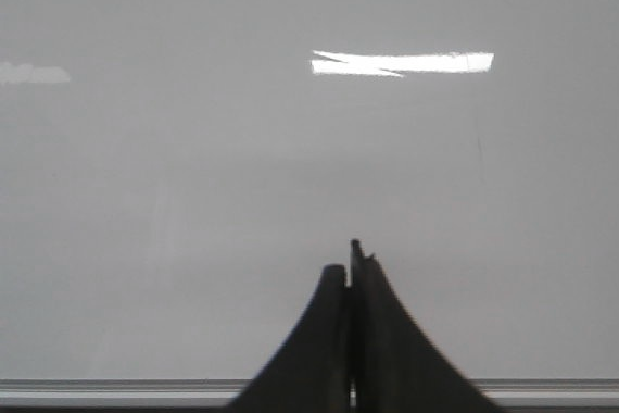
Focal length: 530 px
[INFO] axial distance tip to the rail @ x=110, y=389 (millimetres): 181
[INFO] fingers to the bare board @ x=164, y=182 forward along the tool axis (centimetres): 21.8
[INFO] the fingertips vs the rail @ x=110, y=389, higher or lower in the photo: higher
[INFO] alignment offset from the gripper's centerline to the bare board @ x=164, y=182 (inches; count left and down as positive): +4.7, +2.6
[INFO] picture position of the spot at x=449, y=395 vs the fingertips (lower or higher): lower
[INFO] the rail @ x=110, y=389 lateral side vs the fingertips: left
